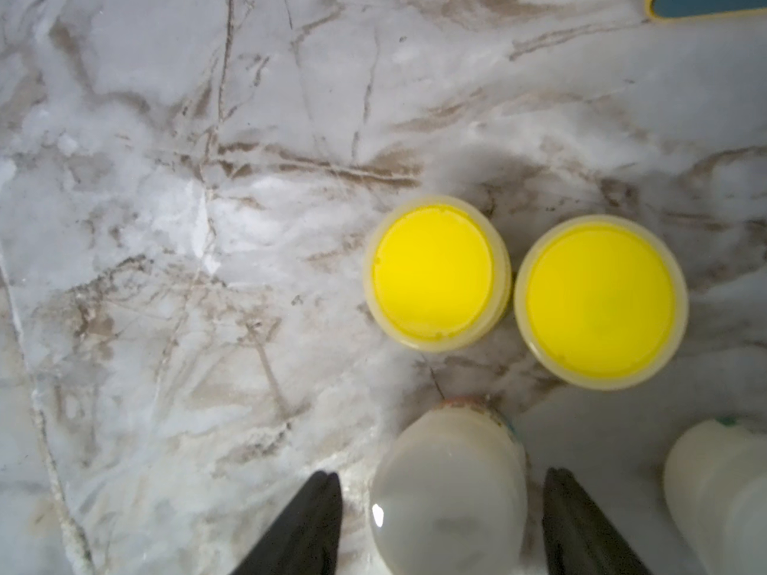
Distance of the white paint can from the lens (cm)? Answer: 8.3 centimeters
